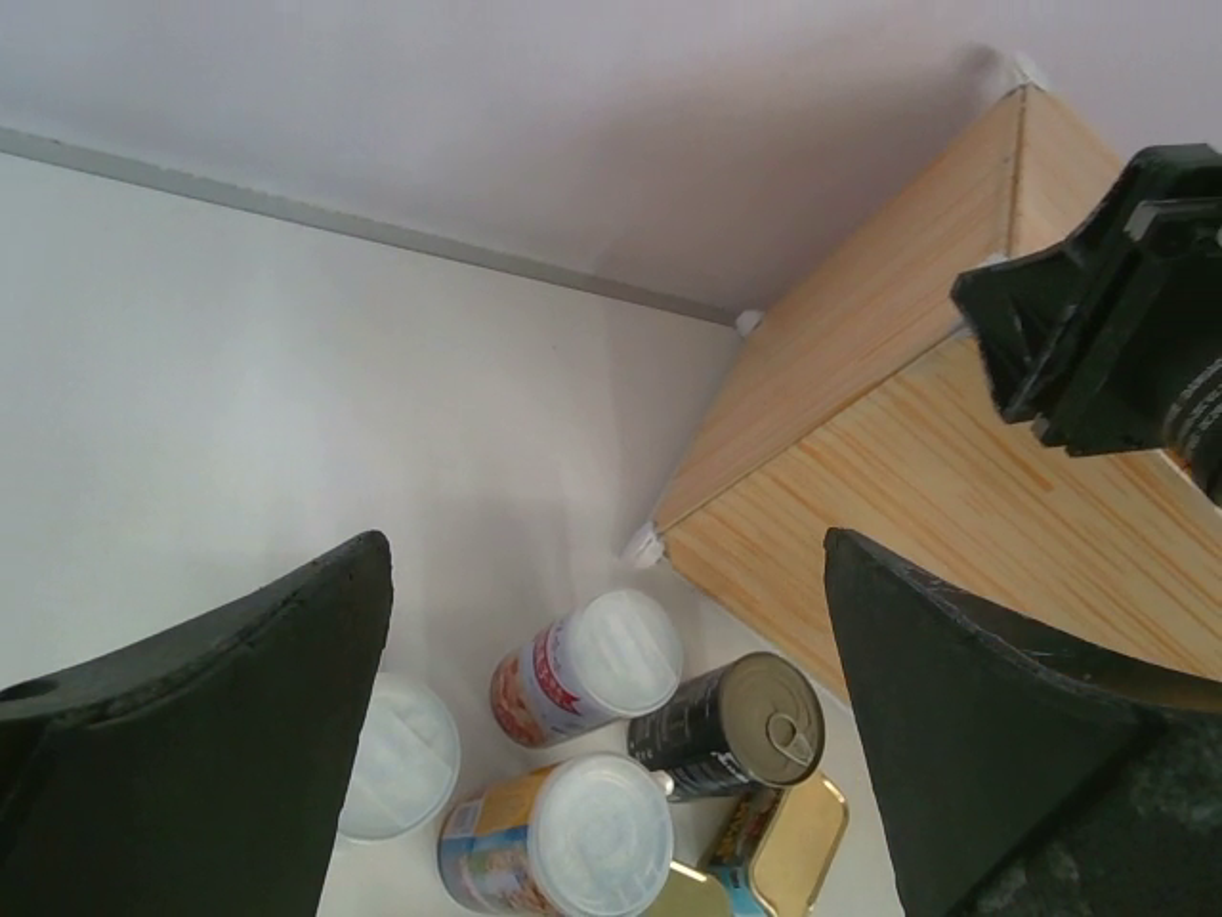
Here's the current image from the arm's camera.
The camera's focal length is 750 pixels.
What would you say the width of the white-lidded can located at x=604, y=663 is? [m] Roughly is fine. Return JSON.
Answer: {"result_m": 0.06}
If I'm looking through this camera, how far away is the white-lidded can located at x=604, y=663? [m] Roughly is fine. Return JSON.
Answer: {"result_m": 0.37}
Please tell me the depth of the dark can located at x=739, y=726 as seen from the camera. [m] Roughly is fine. Return JSON.
Answer: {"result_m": 0.41}
